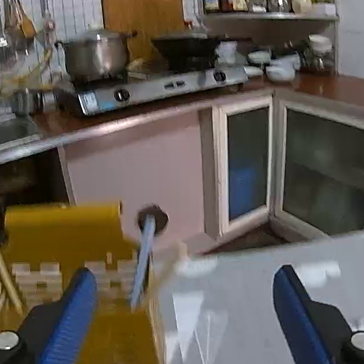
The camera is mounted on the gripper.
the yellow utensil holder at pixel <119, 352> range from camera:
0.250 metres
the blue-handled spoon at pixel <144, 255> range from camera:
0.289 metres
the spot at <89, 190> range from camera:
1.171 metres
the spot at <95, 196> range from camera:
1.194 metres
